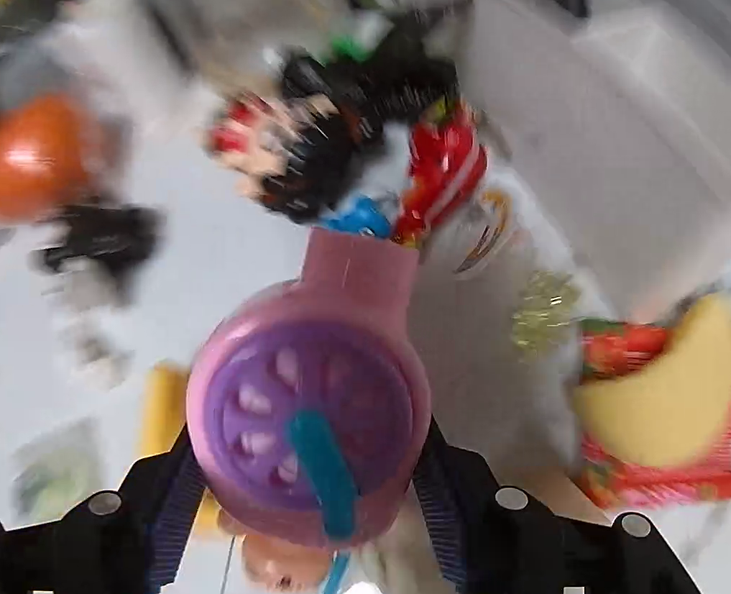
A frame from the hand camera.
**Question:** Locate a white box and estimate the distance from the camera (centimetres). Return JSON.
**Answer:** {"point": [630, 98], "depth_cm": 11}

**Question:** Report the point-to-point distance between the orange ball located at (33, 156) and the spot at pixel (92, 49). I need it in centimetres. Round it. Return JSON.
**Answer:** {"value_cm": 8}

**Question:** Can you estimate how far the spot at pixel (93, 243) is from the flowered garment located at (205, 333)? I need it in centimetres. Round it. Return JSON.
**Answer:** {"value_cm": null}

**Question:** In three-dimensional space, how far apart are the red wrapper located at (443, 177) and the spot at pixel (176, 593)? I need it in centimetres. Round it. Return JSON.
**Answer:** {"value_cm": 23}

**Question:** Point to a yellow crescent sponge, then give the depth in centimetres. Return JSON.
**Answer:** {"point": [673, 393], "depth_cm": 15}

